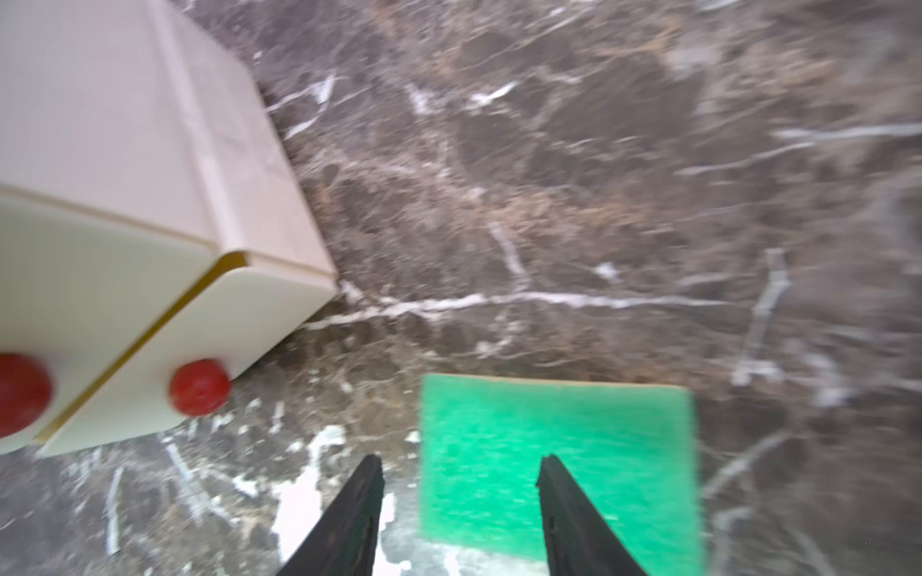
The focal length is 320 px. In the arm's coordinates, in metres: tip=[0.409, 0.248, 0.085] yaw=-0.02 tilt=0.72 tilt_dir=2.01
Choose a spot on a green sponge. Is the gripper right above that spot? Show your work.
Green sponge: at (619, 430)
Going straight down, the gripper lands at: (511, 422)
Gap right in the picture ≈ 0.049 m
Gap up in the picture ≈ 0.000 m
Picture right, in the arm's axes = (cos(yaw), sin(yaw)) = (cos(-0.02), sin(-0.02)) = (1.000, -0.020)
Picture up, in the arm's axes = (-sin(yaw), cos(yaw)) = (0.020, 1.000)
Move = gap right * picture right + gap up * picture up = 0.049 * (1.000, -0.020) + 0.000 * (0.020, 1.000) = (0.049, -0.001) m
Target = tip + move = (0.409, 0.248) + (0.049, -0.001) = (0.458, 0.247) m
Distance to move = sqrt(0.049^2 + (-0.001)^2) = 0.049 m
Lined up (within 0.02 m)? 0.049 >= 0.02, so no
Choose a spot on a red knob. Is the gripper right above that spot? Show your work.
Red knob: at (200, 387)
Going straight down, the gripper lands at: (511, 422)
Gap right in the picture ≈ -0.171 m
Gap up in the picture ≈ 0.013 m
Picture right, in the arm's axes = (cos(yaw), sin(yaw)) = (cos(-0.02), sin(-0.02)) = (1.000, -0.020)
Picture up, in the arm's axes = (-sin(yaw), cos(yaw)) = (0.020, 1.000)
Move = gap right * picture right + gap up * picture up = -0.171 * (1.000, -0.020) + 0.013 * (0.020, 1.000) = (-0.171, 0.016) m
Target = tip + move = (0.409, 0.248) + (-0.171, 0.016) = (0.238, 0.264) m
Distance to move = sqrt((-0.171)^2 + 0.016^2) = 0.172 m
Lined up (within 0.02 m)? 0.172 >= 0.02, so no
